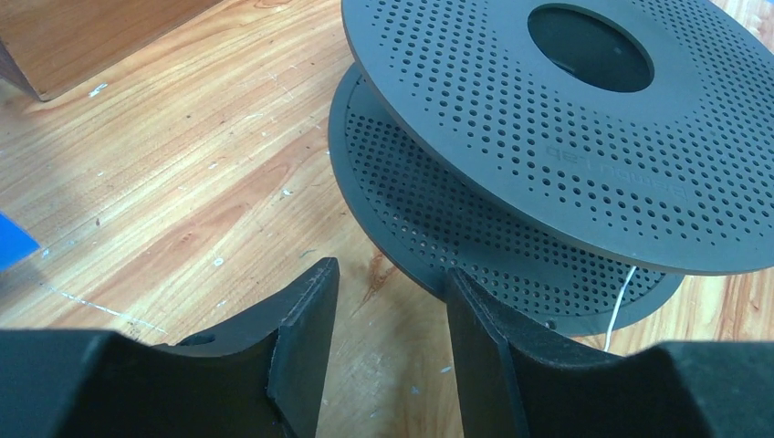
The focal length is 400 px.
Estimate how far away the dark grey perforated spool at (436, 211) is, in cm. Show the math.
Physical size: about 14.3 cm
Edges: (329, 134), (602, 331)
Size in the image = sqrt((602 - 329)^2 + (331 - 134)^2) = 337 px
Depth = focal length * physical size / size in the image = 400 * 14.3 / 337 = 17.0 cm
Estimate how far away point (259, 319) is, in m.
0.088
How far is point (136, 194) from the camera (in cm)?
15.4
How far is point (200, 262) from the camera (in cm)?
14.6
